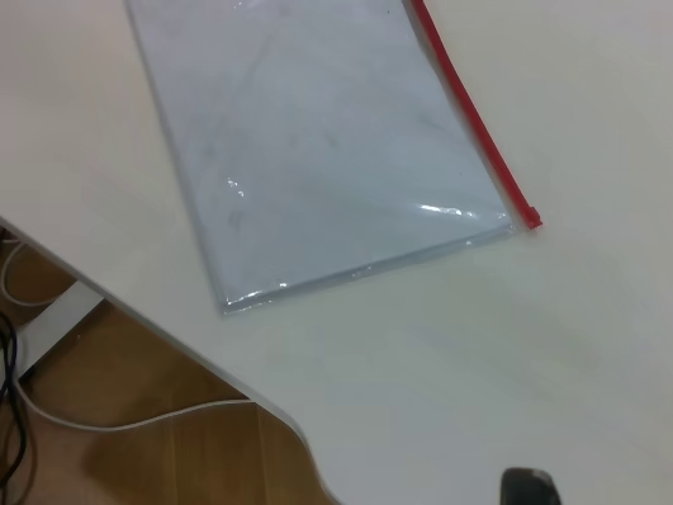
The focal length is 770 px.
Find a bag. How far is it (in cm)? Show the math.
Location: (316, 141)
Endpoints: (174, 161), (457, 75)
Apparent size = sqrt((457 - 174)^2 + (161 - 75)^2) = 296 px
True size: about 23.1 cm
Distance from the camera = focal length * true size / apparent size = 770 * 23.1 / 296 = 60.1 cm
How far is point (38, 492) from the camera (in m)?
1.22
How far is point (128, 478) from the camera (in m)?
1.24
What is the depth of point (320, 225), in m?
0.55
